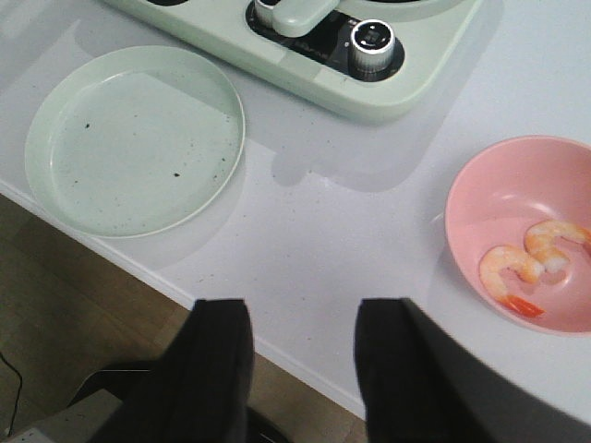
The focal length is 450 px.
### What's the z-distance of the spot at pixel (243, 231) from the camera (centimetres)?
Looks like 36.7 cm.

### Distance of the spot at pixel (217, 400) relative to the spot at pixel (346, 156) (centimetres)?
Just about 32.9 cm.

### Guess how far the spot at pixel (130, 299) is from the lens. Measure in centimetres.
About 117.2 cm.

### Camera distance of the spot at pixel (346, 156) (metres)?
0.390 m from the camera.

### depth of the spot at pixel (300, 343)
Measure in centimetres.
It's roughly 33.3 cm from the lens.

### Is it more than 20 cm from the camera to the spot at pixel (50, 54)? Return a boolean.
true

